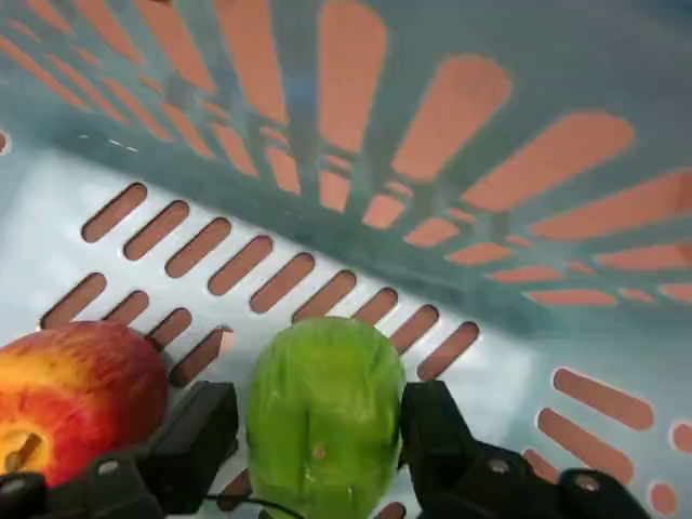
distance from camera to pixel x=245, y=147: 14 centimetres
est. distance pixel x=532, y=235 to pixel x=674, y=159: 5 centimetres
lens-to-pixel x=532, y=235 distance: 11 centimetres
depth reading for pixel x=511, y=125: 7 centimetres
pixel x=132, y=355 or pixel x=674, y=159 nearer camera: Pixel x=674, y=159
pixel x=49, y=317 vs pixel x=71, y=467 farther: Pixel x=49, y=317
